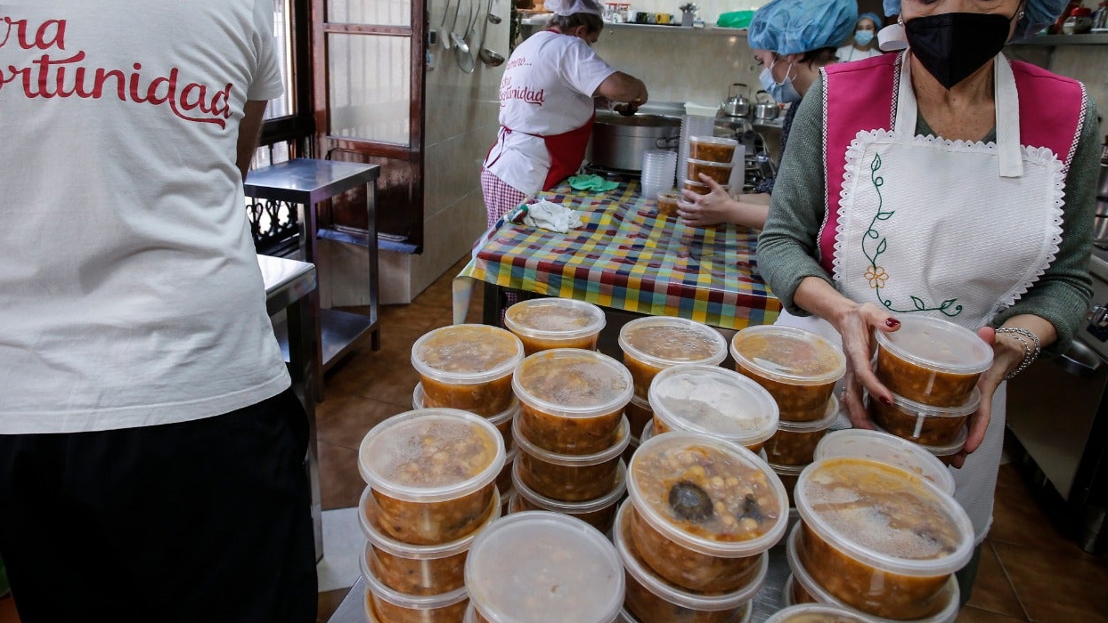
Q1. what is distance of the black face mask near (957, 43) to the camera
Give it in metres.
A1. About 0.930 m

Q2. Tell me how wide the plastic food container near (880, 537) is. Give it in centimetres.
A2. About 14.4 cm

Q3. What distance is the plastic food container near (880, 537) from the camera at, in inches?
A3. About 23.9 in

